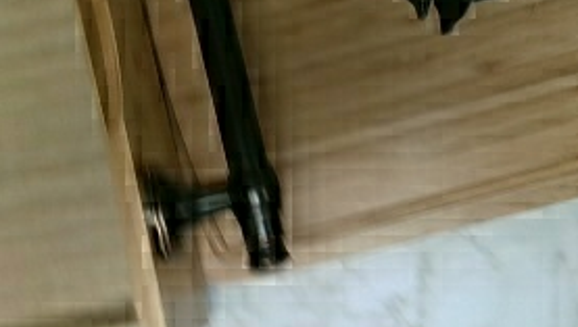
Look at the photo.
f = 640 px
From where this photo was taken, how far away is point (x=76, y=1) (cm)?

32.7 centimeters

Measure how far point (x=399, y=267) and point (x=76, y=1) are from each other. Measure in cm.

24.8 centimeters

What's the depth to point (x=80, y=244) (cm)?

40.5 centimeters

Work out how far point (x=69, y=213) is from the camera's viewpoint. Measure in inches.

16.0 inches

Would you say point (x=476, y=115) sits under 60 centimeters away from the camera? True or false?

True

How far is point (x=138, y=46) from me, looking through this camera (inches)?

15.0 inches

